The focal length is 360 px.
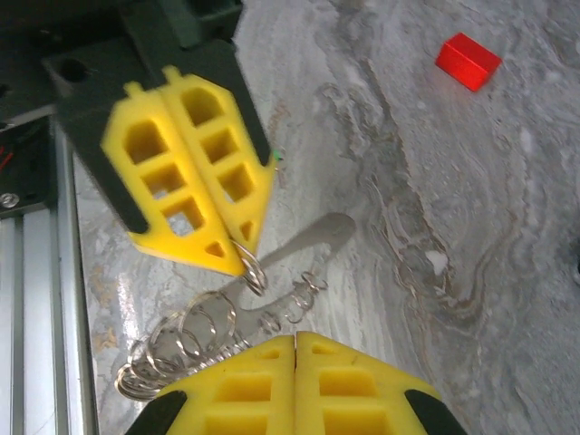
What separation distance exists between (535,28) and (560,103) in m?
0.128

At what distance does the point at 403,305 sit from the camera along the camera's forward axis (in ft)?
0.956

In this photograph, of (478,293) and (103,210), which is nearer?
(478,293)

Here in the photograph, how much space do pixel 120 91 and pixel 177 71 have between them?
0.053ft

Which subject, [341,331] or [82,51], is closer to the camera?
[82,51]

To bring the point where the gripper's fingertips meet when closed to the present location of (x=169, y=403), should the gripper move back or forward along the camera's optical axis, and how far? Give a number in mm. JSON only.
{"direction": "back", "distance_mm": 33}

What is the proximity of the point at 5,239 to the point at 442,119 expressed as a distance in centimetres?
43.9

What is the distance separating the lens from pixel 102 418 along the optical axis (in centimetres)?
25.1

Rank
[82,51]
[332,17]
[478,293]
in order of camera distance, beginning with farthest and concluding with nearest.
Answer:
[332,17], [478,293], [82,51]

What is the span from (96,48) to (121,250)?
244 millimetres

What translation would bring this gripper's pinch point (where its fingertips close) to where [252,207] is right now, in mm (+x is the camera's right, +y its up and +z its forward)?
(-14, 39, 24)

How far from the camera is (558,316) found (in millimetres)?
290

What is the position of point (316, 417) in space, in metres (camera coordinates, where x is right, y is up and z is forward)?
(0.004, -0.032, 0.056)

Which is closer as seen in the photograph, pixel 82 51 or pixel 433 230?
pixel 82 51

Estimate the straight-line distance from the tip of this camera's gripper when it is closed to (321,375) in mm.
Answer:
24

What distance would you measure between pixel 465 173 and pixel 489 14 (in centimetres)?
26.2

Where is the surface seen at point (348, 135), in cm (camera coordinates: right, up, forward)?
(5.9, 8.5, 36.6)

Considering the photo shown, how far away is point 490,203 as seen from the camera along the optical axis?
33.5 centimetres

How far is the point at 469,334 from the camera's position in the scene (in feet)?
0.926

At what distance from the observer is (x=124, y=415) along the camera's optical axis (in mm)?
252

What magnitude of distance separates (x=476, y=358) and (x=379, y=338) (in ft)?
0.251

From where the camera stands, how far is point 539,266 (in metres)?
0.309

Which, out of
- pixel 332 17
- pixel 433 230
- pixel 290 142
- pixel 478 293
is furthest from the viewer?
pixel 332 17

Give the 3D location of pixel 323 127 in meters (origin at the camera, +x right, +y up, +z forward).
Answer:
(0.033, 0.095, 0.370)

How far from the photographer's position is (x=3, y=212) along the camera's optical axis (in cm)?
31.0

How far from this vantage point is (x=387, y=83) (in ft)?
1.312

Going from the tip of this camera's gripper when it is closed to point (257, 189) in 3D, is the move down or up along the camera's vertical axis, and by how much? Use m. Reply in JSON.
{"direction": "up", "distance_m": 0.045}
